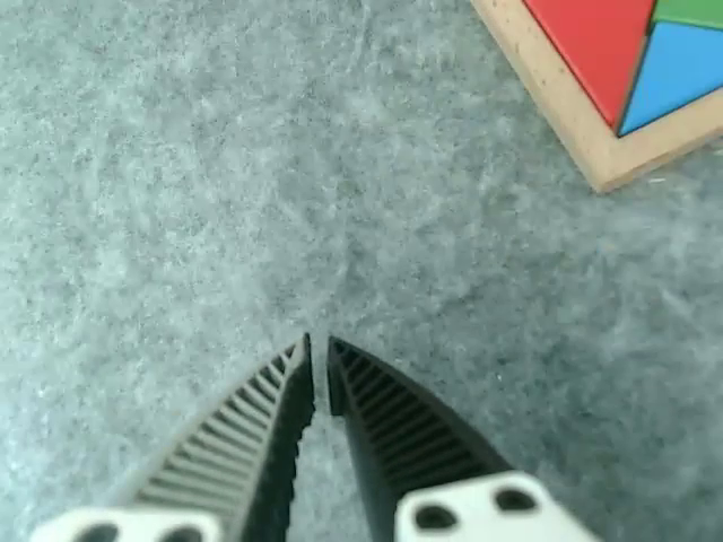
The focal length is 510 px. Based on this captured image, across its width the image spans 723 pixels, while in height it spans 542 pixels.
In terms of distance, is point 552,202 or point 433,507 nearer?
point 433,507

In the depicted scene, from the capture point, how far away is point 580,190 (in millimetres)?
146

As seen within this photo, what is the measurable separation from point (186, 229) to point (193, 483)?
0.319ft

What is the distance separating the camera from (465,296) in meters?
0.146

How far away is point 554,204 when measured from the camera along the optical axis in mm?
146

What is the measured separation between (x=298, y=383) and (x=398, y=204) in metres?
0.066

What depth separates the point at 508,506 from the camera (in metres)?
0.074

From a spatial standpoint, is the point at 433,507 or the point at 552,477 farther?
the point at 552,477

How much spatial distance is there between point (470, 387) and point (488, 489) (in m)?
0.071

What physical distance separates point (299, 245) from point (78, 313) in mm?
74

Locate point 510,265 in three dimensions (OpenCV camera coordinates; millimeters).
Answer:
(45, 0, 145)

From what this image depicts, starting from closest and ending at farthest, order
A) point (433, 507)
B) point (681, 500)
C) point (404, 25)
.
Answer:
1. point (433, 507)
2. point (681, 500)
3. point (404, 25)

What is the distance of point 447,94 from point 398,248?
5.0cm

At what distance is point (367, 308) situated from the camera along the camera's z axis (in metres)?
0.150

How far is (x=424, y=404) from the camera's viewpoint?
98 millimetres

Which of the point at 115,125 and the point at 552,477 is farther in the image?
the point at 115,125

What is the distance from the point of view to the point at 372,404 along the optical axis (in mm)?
102

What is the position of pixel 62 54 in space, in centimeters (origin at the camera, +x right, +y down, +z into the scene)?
(-10.1, -7.4, 18.1)

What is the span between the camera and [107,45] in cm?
17.9

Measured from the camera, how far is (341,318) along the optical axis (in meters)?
0.151

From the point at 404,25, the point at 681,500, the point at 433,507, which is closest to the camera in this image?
the point at 433,507

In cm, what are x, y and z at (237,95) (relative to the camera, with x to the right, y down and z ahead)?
(-3.6, -5.4, 16.5)

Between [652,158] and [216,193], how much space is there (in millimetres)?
125
